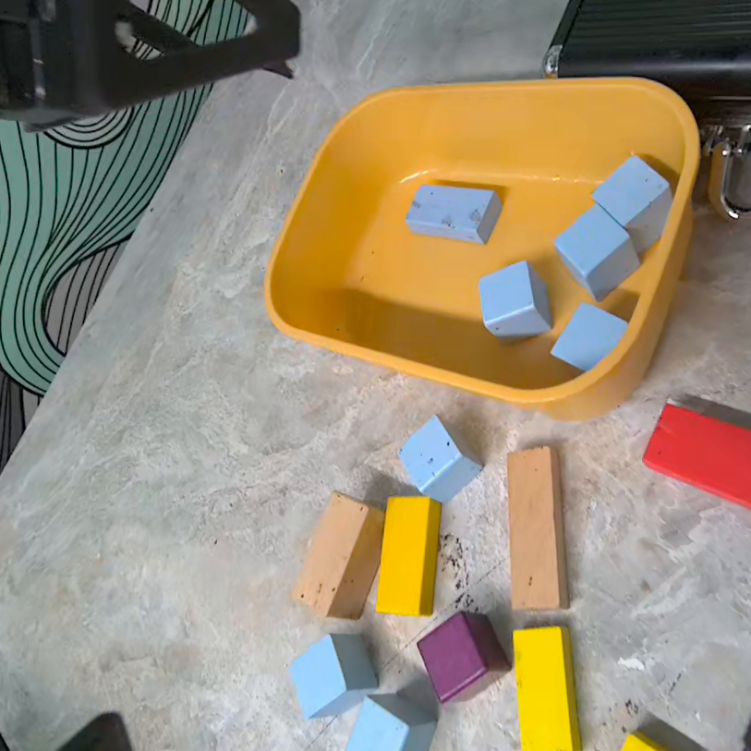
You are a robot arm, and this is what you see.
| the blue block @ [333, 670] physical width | 4.1 cm. |
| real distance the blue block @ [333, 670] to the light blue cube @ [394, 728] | 4.5 cm. |
